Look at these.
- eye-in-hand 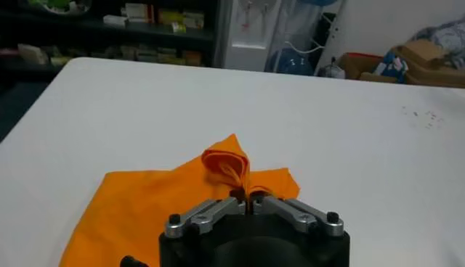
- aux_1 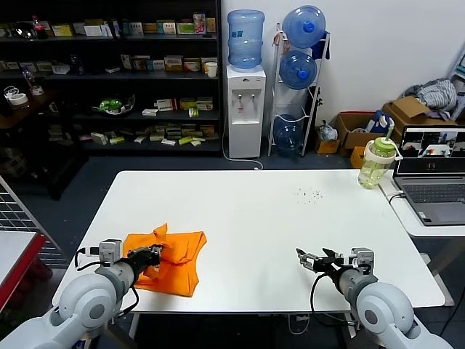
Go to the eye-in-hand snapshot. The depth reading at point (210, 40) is 63.4 in.
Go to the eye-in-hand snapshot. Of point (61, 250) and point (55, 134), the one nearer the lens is point (61, 250).
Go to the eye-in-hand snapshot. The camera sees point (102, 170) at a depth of 13.9 in.
